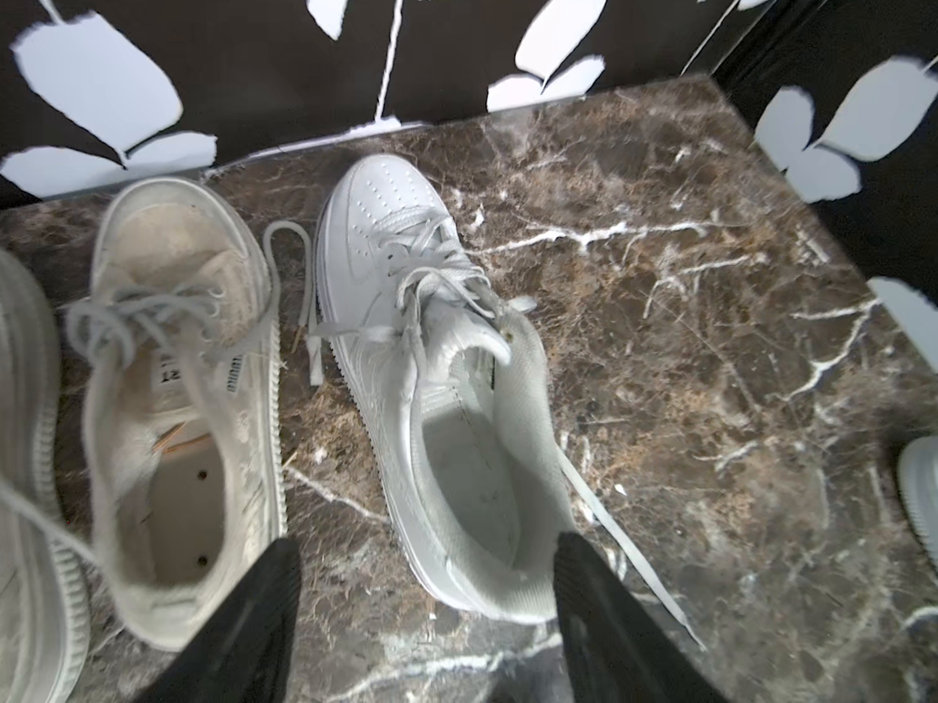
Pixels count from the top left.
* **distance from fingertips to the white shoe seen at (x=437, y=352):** 10.1 centimeters
